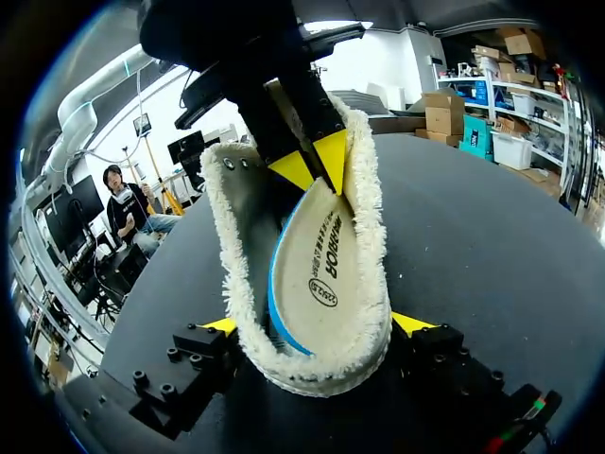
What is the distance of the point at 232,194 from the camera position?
10.0cm

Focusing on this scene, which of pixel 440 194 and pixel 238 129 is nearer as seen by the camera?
pixel 440 194

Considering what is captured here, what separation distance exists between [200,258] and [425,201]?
10.22 inches

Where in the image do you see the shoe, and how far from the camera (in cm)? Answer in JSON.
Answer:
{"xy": [236, 236], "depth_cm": 8.9}

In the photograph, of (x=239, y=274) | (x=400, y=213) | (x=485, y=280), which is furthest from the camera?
(x=400, y=213)

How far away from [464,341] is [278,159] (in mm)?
151

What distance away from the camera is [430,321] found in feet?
0.307

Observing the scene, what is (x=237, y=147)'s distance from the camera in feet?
0.388

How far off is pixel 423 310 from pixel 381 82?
3490 millimetres

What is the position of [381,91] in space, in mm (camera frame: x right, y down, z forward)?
(1027, -2361, 2341)

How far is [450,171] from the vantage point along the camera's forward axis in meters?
0.268

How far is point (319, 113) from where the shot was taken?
0.324ft

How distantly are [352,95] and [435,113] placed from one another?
1454mm

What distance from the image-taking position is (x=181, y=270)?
0.593 feet

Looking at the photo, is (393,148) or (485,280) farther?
(393,148)

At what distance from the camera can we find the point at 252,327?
6.6 cm

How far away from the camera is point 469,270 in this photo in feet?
0.368

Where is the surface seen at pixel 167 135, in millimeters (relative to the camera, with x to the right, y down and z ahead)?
(-2451, -1750, 2249)
